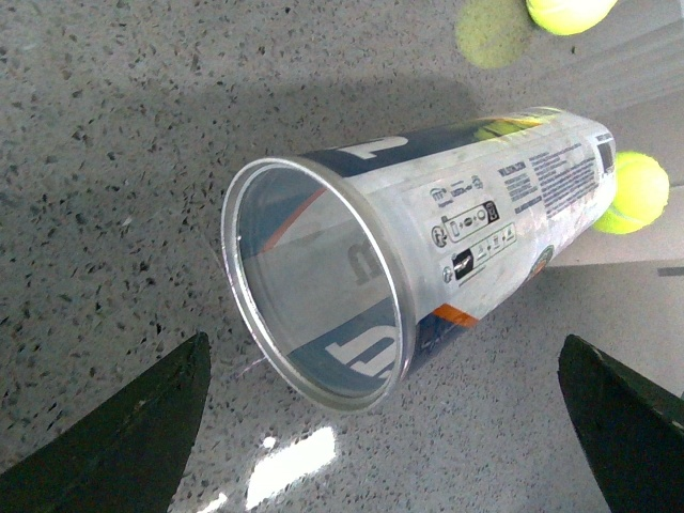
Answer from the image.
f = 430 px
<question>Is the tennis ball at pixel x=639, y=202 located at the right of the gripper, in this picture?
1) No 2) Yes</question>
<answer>2</answer>
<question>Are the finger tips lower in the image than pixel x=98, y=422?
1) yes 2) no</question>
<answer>2</answer>
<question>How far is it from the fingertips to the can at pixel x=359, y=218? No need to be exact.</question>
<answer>0.03 m.</answer>
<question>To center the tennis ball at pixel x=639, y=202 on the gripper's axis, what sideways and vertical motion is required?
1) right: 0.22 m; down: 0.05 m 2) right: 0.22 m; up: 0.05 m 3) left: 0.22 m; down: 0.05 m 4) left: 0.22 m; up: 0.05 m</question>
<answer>1</answer>
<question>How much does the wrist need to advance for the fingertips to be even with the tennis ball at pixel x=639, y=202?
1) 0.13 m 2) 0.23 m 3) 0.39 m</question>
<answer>2</answer>
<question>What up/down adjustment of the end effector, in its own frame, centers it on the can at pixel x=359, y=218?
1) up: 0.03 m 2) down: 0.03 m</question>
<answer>1</answer>
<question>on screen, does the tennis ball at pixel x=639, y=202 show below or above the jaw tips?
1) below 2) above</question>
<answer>2</answer>
